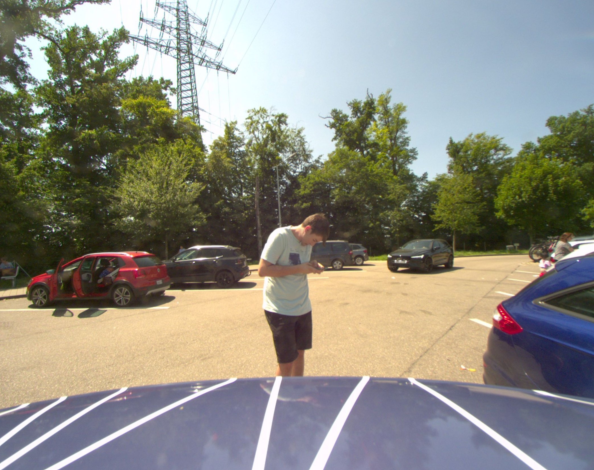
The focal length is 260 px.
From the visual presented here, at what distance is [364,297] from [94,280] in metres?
7.72

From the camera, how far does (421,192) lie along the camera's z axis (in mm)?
38074

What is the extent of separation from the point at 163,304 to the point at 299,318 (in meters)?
6.87

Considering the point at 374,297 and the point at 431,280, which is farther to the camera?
the point at 431,280

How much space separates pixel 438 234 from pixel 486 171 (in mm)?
13047

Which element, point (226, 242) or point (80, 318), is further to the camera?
point (226, 242)

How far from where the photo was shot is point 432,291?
8673 millimetres

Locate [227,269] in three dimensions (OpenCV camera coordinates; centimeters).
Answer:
(-258, 129, 925)

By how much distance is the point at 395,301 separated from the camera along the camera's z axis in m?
7.30

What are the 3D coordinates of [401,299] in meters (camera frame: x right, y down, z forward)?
(2.95, 1.86, 7.51)

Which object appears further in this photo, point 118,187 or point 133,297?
point 118,187

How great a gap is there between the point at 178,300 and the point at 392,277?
934 cm

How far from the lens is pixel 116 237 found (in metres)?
19.4

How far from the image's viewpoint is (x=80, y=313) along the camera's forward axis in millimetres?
6544

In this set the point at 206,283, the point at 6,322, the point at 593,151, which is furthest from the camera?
the point at 593,151

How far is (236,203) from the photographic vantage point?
24845 millimetres

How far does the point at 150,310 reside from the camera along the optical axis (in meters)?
6.71

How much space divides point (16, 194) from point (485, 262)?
27413 millimetres

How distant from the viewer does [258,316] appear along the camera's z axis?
2.08 metres

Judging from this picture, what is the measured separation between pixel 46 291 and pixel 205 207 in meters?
18.6

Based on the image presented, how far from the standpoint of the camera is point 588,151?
5624 cm

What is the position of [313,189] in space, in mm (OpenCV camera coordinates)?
(1645, -4729, 27862)

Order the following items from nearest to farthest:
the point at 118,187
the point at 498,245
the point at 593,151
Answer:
1. the point at 118,187
2. the point at 498,245
3. the point at 593,151
